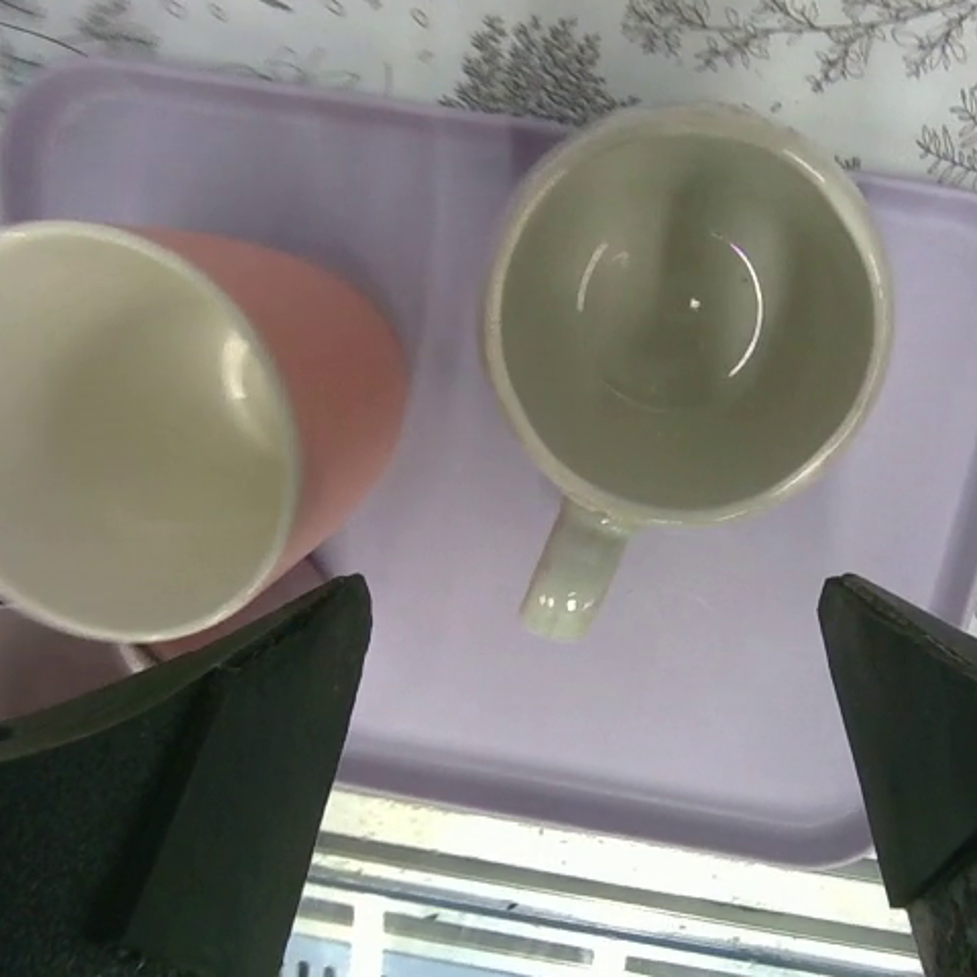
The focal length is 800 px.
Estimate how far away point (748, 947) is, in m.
0.297
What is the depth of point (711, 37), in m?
0.218
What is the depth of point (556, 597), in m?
0.187
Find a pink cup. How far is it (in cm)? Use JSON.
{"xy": [178, 401], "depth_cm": 21.2}
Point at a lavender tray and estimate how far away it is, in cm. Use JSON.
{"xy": [684, 727], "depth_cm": 27.3}
